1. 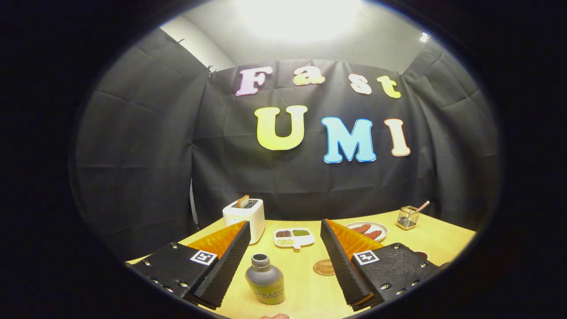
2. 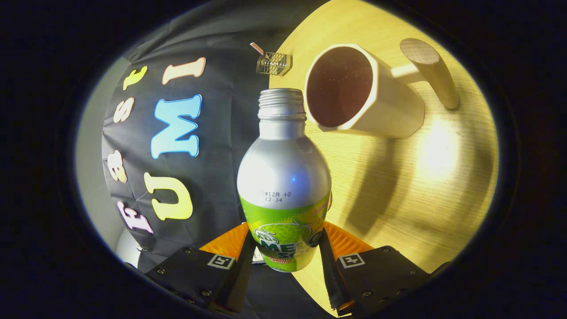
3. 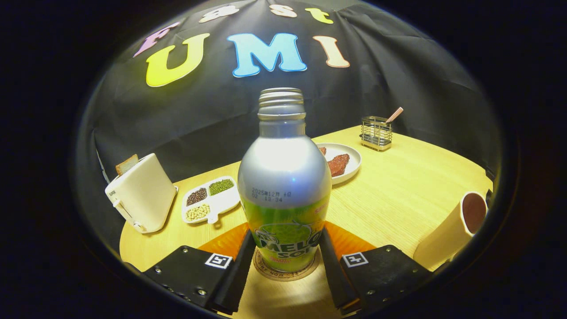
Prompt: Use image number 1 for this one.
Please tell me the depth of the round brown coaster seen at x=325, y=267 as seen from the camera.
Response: 0.290 m

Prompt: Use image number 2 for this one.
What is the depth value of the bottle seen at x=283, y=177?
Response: 0.075 m

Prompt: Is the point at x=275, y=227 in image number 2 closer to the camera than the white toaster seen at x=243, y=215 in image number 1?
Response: Yes

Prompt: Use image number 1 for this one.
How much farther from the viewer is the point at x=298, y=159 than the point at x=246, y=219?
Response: 0.359 m

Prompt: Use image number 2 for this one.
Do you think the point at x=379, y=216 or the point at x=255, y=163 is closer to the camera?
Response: The point at x=255, y=163

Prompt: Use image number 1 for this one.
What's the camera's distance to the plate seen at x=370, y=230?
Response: 0.466 m

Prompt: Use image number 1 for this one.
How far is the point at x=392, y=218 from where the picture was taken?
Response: 0.548 m

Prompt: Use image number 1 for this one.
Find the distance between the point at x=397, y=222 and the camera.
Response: 0.480 m

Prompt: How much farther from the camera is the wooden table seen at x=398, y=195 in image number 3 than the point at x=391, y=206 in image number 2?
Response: 0.057 m

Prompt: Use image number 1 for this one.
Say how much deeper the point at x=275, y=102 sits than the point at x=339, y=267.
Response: 0.749 m

